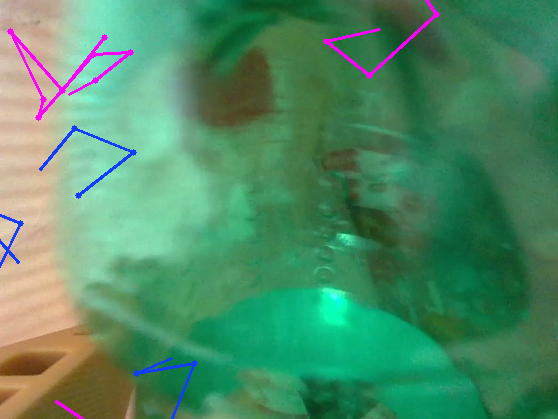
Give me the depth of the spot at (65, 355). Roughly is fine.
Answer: 70 millimeters
